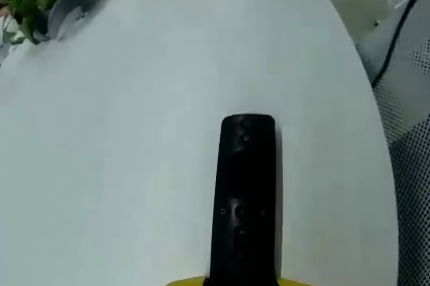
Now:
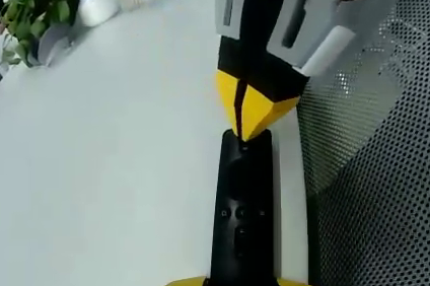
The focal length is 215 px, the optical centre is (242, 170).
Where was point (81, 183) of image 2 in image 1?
[139, 174]
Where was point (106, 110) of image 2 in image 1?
[157, 83]
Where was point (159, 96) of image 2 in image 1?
[227, 69]
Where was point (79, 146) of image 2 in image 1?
[126, 128]
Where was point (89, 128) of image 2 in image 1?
[137, 105]
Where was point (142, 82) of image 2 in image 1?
[198, 52]
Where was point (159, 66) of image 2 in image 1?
[214, 35]
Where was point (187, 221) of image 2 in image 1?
[292, 213]
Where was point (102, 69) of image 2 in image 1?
[137, 37]
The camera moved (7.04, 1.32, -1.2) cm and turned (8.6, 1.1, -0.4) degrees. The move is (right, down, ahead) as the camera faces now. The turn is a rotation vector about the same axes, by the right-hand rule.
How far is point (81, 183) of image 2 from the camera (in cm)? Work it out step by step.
In image 1: (139, 174)
Lens distortion: too large to triangulate
Depth ≈ 16.2 cm
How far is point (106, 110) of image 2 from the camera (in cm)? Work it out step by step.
In image 1: (157, 83)
Lens distortion: too large to triangulate
Depth ≈ 20.2 cm
